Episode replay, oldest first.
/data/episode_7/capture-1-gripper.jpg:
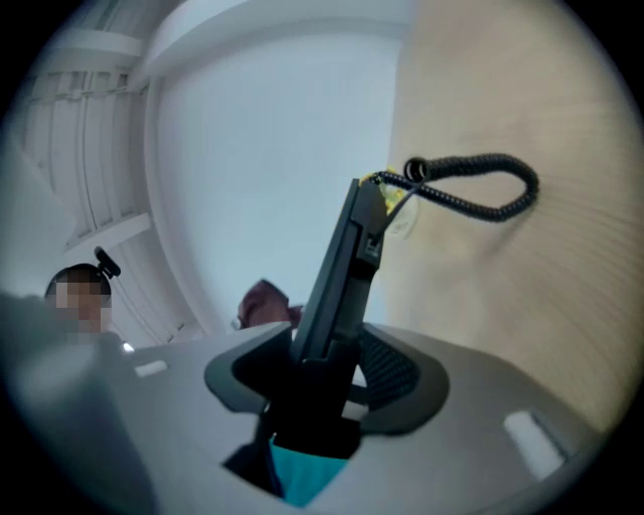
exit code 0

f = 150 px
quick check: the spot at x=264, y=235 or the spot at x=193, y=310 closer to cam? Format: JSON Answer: {"result": "spot at x=264, y=235"}
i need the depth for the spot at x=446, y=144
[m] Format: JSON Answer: {"result_m": 0.209}
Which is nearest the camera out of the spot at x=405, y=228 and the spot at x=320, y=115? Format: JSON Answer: {"result": "spot at x=405, y=228"}
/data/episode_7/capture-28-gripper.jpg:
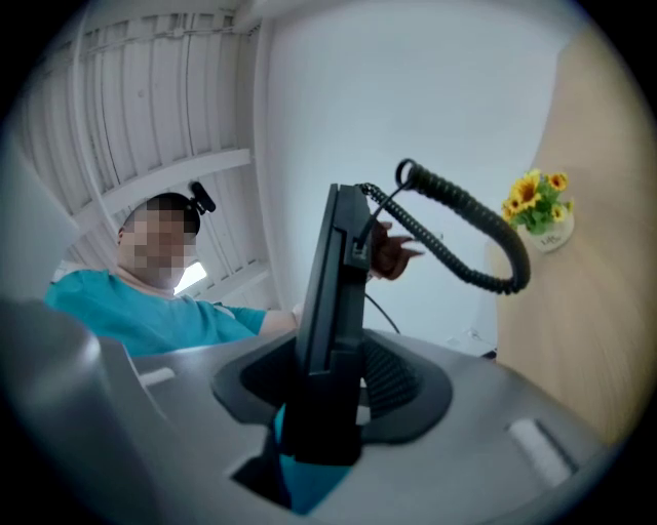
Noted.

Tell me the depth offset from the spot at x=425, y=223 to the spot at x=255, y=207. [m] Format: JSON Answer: {"result_m": 0.865}
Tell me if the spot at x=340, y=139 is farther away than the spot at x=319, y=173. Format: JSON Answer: {"result": false}
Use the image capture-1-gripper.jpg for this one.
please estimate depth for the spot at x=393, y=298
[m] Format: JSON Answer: {"result_m": 0.433}
